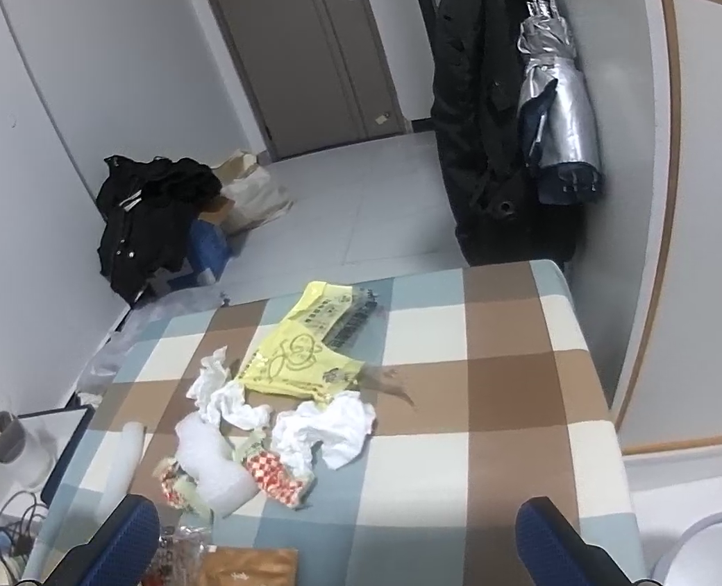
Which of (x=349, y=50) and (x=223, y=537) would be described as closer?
(x=223, y=537)

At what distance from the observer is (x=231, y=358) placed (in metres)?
0.365

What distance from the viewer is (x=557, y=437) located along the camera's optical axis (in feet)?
0.736

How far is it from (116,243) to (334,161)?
1385 mm

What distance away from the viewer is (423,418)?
0.869 feet

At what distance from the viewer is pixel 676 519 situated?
18.54 inches

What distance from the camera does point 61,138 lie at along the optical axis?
3.544 ft

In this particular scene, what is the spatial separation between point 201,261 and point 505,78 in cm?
120.2

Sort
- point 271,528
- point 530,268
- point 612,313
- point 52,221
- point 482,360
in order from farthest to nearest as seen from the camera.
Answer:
point 52,221, point 612,313, point 530,268, point 482,360, point 271,528

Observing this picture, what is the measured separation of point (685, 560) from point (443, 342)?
1.123 ft

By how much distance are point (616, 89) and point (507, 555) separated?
1.239 feet

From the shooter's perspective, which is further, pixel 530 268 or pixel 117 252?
pixel 117 252

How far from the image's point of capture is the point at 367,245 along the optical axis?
1.372 meters

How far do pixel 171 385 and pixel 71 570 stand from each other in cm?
32.5

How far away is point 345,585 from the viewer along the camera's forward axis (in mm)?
186

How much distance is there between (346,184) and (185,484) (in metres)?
1.760

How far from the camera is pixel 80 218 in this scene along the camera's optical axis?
3.785 feet

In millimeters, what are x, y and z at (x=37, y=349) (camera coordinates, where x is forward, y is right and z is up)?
(931, -891, -113)

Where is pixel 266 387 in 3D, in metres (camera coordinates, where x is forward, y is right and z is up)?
(0.312, -0.072, -0.070)

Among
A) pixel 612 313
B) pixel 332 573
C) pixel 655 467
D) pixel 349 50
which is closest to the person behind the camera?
pixel 332 573

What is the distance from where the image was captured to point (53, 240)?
103.4 centimetres

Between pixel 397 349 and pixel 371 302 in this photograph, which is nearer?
pixel 397 349

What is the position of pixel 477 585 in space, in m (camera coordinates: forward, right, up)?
(0.169, 0.061, -0.141)
